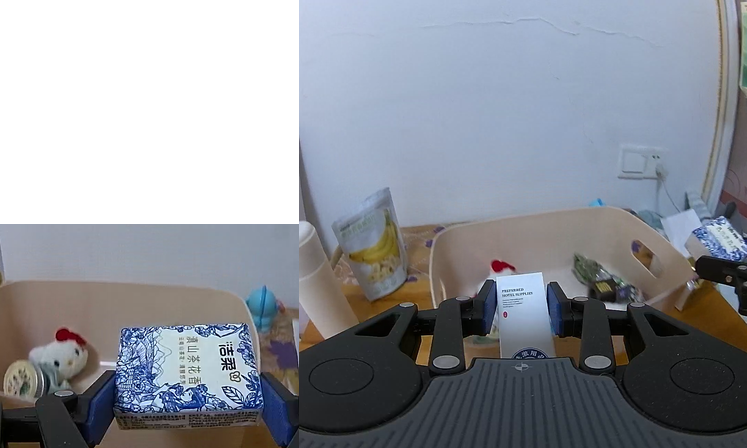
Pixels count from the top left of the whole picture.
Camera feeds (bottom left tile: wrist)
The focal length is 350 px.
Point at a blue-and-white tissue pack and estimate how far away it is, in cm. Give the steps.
Pixel: (188, 372)
Edges: (115, 379), (259, 374)
Size in the image = √((259 - 115)² + (379 - 374)²) = 144 px
True size ≈ 5.5 cm
Depth = focal length × true size / size in the image = 350 × 5.5 / 144 = 13.4 cm
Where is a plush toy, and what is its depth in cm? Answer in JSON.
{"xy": [62, 356], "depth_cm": 37.8}
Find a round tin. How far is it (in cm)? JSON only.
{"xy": [23, 380], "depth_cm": 32.5}
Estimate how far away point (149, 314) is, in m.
0.40
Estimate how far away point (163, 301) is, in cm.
39.7
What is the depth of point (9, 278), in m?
0.67
